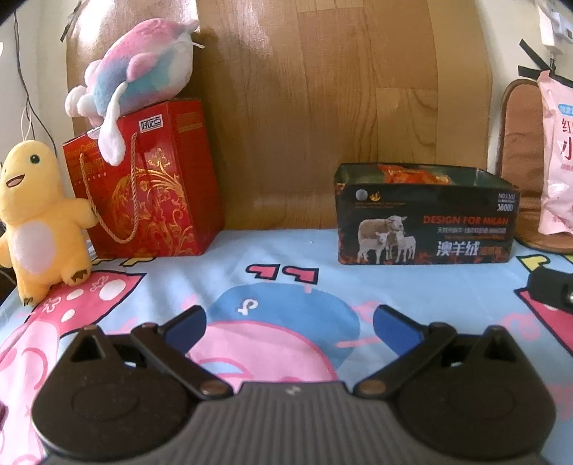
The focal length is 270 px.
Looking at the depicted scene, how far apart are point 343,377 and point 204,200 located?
0.894 ft

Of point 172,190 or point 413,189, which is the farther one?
point 172,190

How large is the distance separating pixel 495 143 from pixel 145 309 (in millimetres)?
490

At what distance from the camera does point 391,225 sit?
0.232 metres

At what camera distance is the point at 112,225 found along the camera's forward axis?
307 mm

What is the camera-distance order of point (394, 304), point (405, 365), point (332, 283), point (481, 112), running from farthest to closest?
point (481, 112), point (332, 283), point (394, 304), point (405, 365)

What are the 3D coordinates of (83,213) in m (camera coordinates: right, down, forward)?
(-0.277, -0.041, 0.271)

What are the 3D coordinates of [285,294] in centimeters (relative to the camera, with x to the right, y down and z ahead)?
(-0.6, 4.3, 22.7)

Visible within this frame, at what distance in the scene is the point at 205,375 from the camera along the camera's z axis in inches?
2.55

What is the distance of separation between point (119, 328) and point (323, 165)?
1.029 feet

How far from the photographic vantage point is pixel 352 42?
0.255m

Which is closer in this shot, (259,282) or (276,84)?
(259,282)

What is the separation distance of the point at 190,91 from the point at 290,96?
0.490 ft

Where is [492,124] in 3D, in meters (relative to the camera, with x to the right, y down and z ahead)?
(0.292, -0.175, 0.276)

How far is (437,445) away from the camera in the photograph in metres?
0.035

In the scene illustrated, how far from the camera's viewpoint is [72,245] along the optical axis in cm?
26.1

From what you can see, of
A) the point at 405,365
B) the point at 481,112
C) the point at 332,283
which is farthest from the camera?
the point at 481,112

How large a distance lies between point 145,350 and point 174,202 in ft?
0.809

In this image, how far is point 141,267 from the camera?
0.974ft

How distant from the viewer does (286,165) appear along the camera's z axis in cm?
35.8

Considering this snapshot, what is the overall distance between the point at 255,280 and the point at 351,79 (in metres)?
0.269

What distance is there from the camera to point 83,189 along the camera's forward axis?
278mm

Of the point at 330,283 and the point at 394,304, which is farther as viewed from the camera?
the point at 330,283
